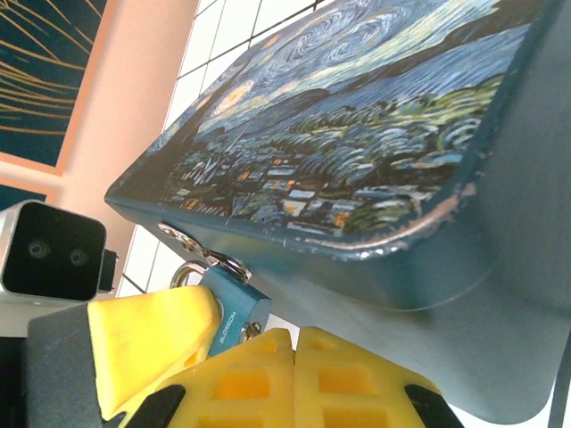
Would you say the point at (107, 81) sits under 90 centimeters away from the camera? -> yes
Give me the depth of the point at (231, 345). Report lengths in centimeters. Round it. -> 10 centimeters
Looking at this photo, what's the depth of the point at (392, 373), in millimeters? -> 67 millimeters
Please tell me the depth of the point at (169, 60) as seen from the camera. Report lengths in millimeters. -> 580 millimeters
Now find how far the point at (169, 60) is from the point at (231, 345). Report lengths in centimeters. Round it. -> 59 centimeters
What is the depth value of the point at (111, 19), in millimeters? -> 533 millimeters
